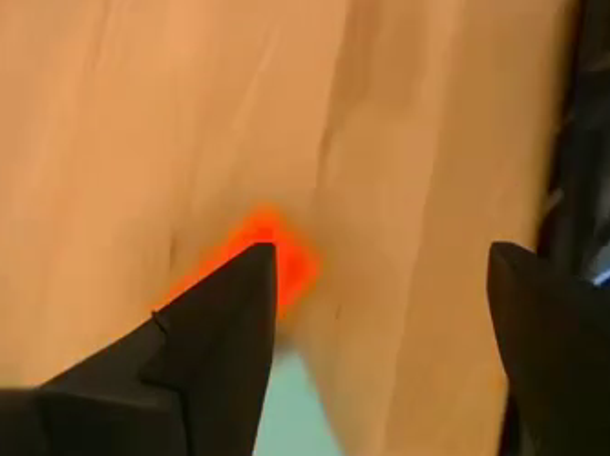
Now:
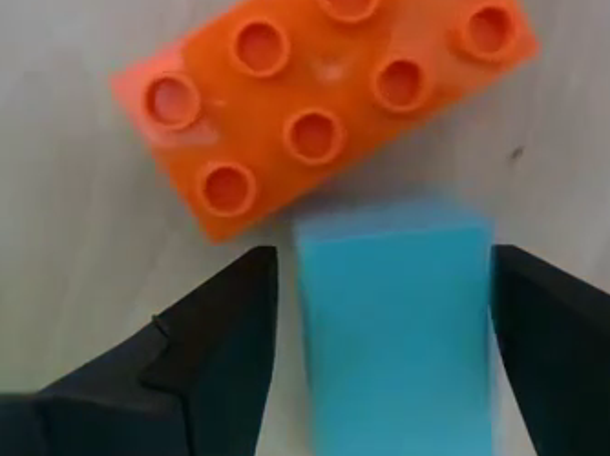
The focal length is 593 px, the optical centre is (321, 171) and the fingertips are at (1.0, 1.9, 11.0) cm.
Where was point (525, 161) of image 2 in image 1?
[341, 321]
